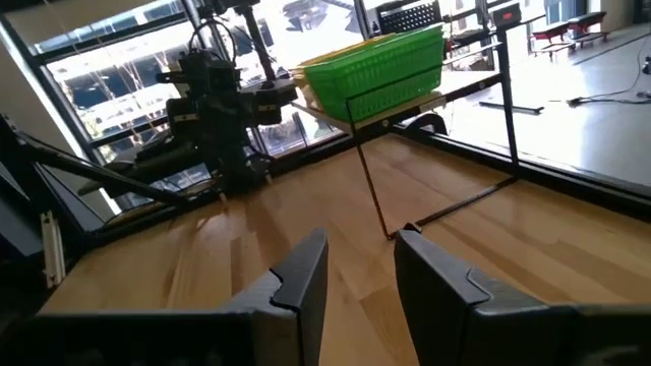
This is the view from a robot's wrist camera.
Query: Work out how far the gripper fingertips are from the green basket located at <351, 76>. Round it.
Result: About 28 centimeters.
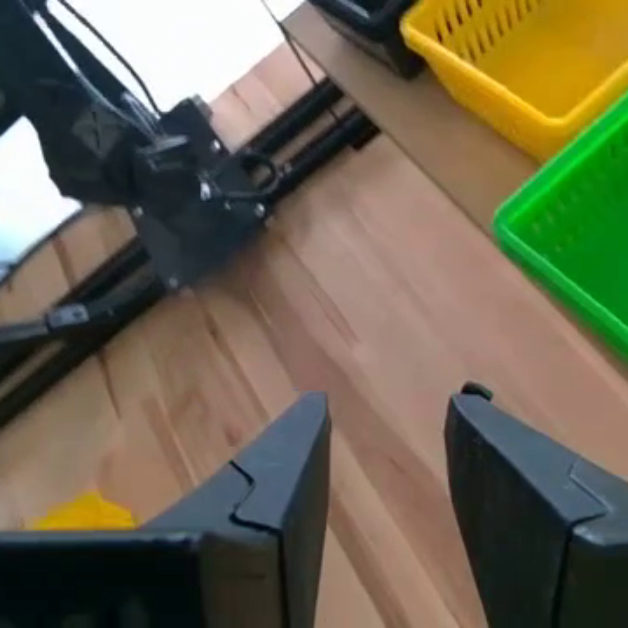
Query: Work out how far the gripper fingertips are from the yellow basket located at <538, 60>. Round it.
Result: About 29 centimeters.
